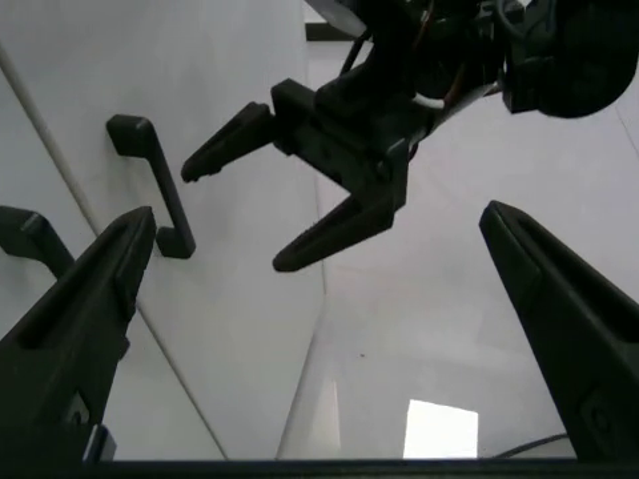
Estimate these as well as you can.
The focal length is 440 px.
depth check: the point at (x=171, y=117) vs the point at (x=29, y=347), which is farther
=> the point at (x=171, y=117)
Which is the more distant of the point at (x=538, y=31) and the point at (x=209, y=316)?
=> the point at (x=209, y=316)
Please give distance of the point at (x=374, y=162) from the point at (x=507, y=393).
=> about 72.3 centimetres
I'd like the distance from the camera to the point at (x=293, y=96).
=> about 27.6 centimetres
What distance separates the point at (x=507, y=393) from the camera?
=> about 80.8 centimetres
